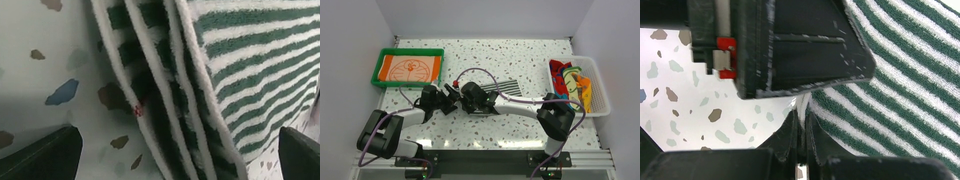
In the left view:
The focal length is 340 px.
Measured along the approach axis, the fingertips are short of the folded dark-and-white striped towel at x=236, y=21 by 8 centimetres.
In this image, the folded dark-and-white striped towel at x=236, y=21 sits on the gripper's right.
